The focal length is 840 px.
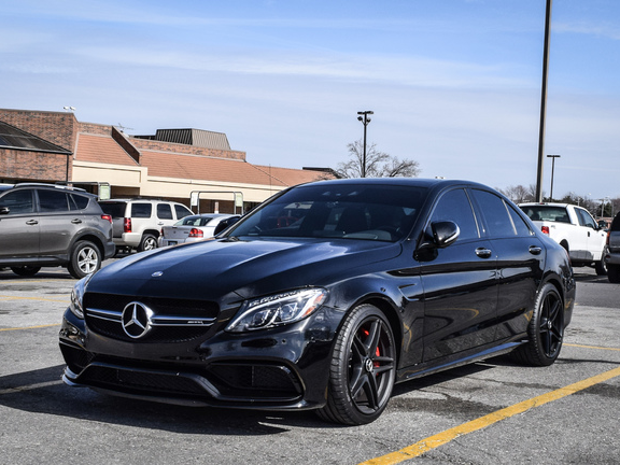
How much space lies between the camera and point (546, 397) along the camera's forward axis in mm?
5866

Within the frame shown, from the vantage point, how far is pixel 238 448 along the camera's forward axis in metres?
4.38

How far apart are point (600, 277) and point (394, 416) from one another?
17926 millimetres

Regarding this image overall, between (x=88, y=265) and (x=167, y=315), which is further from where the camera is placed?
(x=88, y=265)

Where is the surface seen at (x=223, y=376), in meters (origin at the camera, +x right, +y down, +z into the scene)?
(-0.47, 0.78, 4.54)

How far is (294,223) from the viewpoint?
6093mm

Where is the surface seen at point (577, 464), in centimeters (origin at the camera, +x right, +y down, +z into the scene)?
(135, 117, 424)

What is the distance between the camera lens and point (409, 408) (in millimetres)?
5438

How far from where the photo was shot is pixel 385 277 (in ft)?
17.0

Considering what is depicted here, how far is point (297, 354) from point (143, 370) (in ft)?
2.84

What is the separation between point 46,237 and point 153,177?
35.4 meters

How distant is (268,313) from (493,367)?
320cm

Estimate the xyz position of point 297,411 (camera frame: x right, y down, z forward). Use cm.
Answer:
(-8, 111, 519)

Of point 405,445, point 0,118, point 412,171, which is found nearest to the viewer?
point 405,445

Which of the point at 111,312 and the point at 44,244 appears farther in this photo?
the point at 44,244

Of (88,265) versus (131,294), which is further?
(88,265)

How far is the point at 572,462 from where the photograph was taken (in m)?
4.27

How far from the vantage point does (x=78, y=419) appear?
4917 millimetres

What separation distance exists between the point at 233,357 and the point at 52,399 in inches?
63.8

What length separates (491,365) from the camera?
285 inches

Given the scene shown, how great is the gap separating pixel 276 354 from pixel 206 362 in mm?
384

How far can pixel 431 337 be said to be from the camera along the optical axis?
5.56 meters

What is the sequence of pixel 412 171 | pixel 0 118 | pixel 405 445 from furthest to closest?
pixel 412 171 → pixel 0 118 → pixel 405 445
